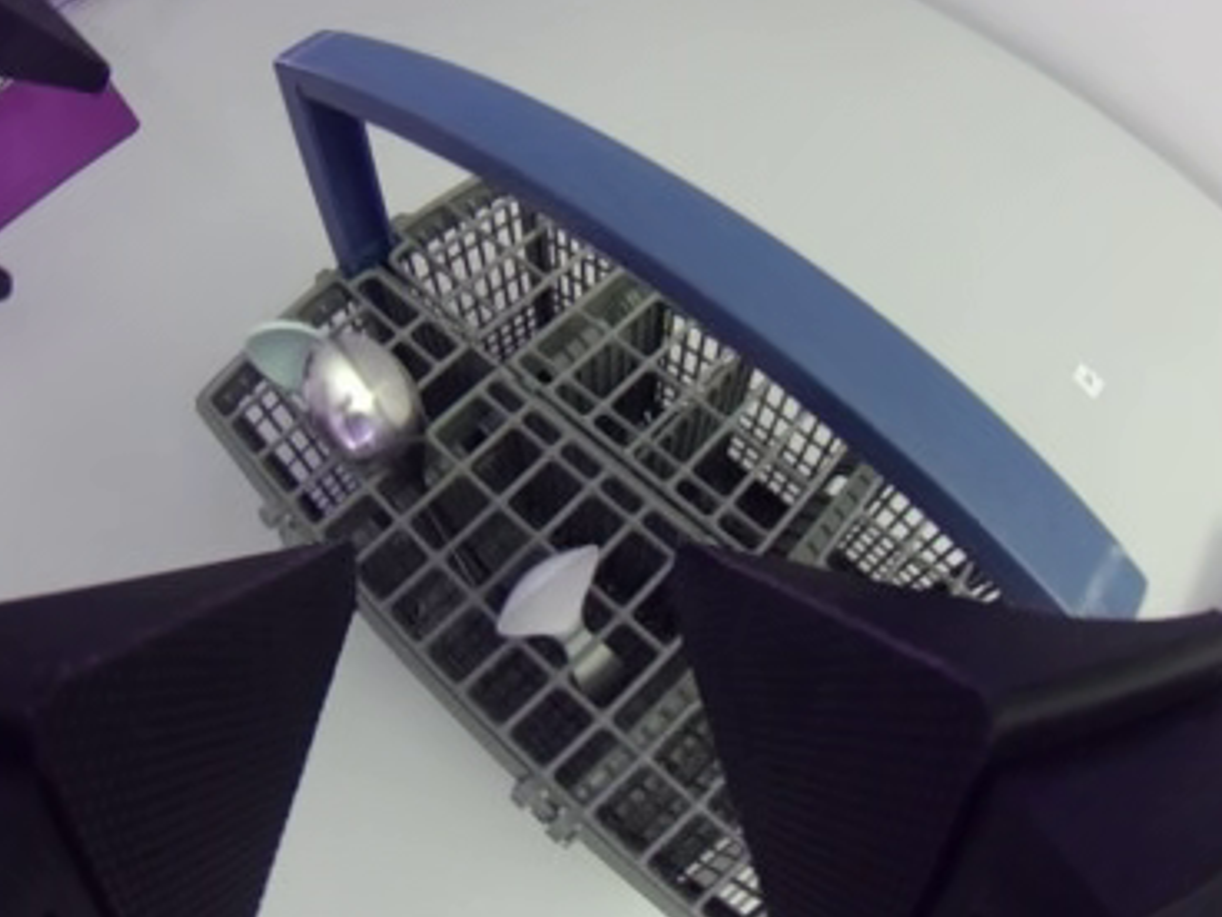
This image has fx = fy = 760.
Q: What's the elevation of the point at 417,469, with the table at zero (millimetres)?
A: It's 117 millimeters up.
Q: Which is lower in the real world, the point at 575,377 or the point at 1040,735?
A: The point at 575,377 is lower.
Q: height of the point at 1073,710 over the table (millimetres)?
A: Its height is 248 millimeters.
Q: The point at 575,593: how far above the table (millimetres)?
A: It's 125 millimeters up.
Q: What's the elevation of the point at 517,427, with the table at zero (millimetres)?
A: It's 122 millimeters up.
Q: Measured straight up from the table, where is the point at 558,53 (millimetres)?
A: It's 0 millimeters up.
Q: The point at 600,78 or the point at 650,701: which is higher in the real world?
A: The point at 650,701 is higher.
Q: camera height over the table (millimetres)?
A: The camera is at 299 millimeters.
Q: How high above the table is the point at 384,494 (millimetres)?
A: It's 118 millimeters up.
